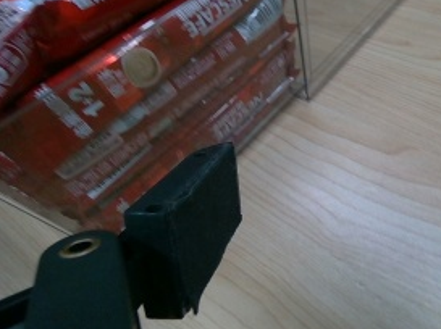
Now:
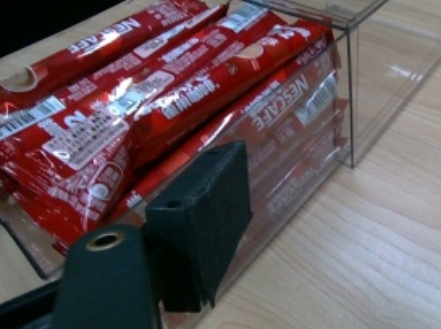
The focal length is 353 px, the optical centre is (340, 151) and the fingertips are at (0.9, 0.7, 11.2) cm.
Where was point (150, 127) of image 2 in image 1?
[59, 16]
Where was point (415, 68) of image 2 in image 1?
[375, 7]
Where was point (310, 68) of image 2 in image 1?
out of view
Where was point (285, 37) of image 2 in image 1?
out of view
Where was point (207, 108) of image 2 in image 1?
[129, 5]
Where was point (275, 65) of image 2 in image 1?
out of view
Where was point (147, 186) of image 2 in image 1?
[61, 80]
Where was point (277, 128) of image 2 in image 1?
[214, 40]
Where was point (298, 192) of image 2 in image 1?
[248, 121]
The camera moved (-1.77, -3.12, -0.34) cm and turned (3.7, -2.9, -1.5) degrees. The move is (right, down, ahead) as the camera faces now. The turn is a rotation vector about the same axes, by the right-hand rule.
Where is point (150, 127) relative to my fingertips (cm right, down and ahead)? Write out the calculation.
Same point in image 1: (59, 16)
Lens distortion: small
With the camera's turn undone = (59, 16) rotated by (-3.7, 2.9, 1.5) degrees = (96, 39)
Disparity in y = 39 - 127 = -88 px
Pixels from centre = 39 - 151 = -112 px
Depth = (focal length × move down - pixels from centre × move ahead) / disparity = (353 × (-3.12) - (-112) × (-0.34)) / (-88) = (-1101.36 - 38.08) / (-88) = -1139.44 / (-88) = 12.9 cm
Right of the camera = (x - centre x) × depth / focal length = (150 - 340) × 12.9 / 353 = -6.9 cm
Down from the camera = (y - centre y) × depth / focal length = (127 - 151) × 12.9 / 353 = -0.9 cm
Offset = (right, down, depth) - fingertips = (-6.9, -0.9, 12.9) - (0.9, 0.7, 11.2) = (-7.8, -1.6, 1.7) cm
Between the fingers? no
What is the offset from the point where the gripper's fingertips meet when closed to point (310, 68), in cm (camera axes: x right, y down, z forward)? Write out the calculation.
Same point in image 1: out of view, so can't triangulate
Estimated depth ≈ 17.7 cm
Right of the camera = (x - centre x) × depth / focal length = (310 - 340) × 17.7 / 353 = -1.5 cm
Down from the camera = (y - centre y) × depth / focal length = (68 - 151) × 17.7 / 353 = -4.2 cm
Offset = (right, down, depth) - fingertips = (-1.5, -4.2, 17.7) - (0.9, 0.7, 11.2) = (-2.4, -4.9, 6.5) cm
Between the fingers? no
